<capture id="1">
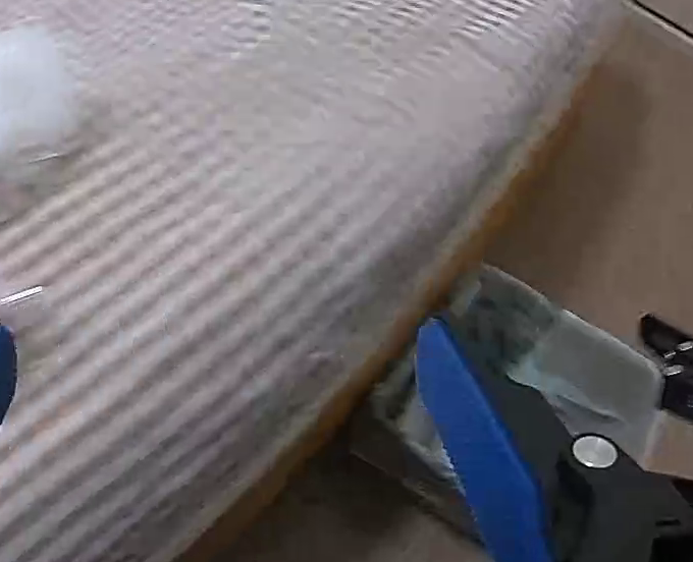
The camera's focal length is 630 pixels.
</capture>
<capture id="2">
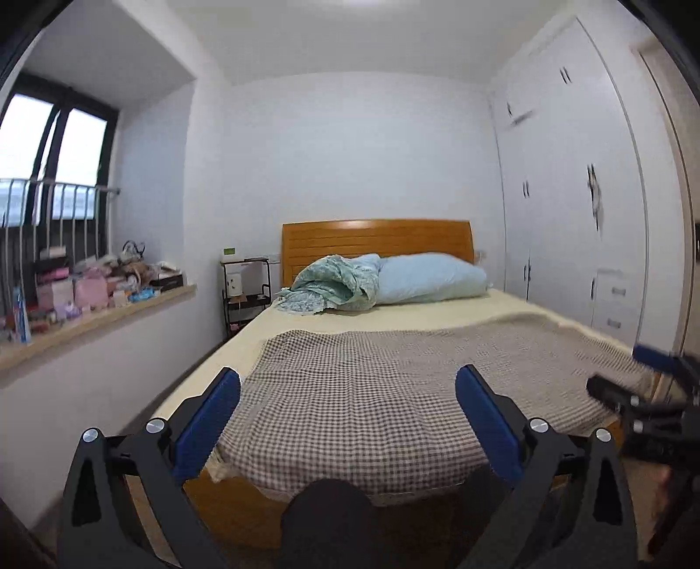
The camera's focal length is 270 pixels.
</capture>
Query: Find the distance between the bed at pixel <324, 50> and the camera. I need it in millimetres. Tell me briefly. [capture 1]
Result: Roughly 367 mm.
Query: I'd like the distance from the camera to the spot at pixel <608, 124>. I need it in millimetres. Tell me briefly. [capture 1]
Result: Looks like 1046 mm.
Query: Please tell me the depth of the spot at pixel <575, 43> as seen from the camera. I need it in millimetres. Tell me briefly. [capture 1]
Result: Depth: 471 mm.
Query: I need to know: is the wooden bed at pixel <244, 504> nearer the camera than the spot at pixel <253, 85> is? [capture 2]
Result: yes
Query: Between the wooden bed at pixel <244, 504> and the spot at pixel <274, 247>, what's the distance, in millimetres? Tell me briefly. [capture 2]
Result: About 2054 mm.
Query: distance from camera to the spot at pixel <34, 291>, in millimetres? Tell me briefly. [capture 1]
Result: Close to 254 mm.
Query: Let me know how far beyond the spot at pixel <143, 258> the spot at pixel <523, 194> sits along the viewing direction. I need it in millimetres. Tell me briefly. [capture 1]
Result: I'd say 660 mm.
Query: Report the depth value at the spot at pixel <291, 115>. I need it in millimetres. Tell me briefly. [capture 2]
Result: About 2030 mm from the camera.
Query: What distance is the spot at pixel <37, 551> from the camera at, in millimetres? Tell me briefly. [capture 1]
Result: Its depth is about 213 mm.
